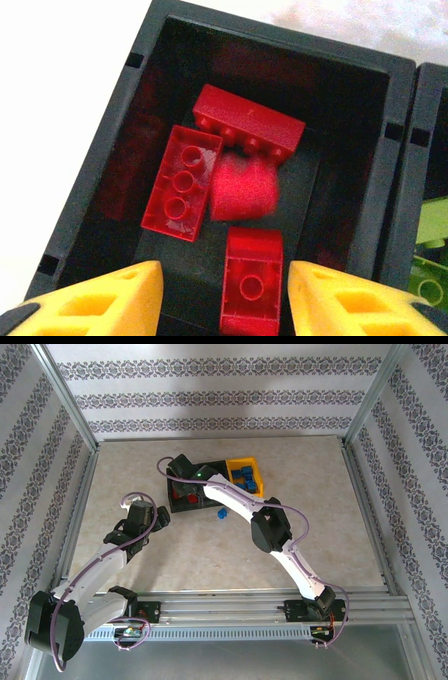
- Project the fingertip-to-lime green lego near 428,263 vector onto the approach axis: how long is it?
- Around 1.7 in forward.
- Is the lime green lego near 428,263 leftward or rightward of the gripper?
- I'm going with right.
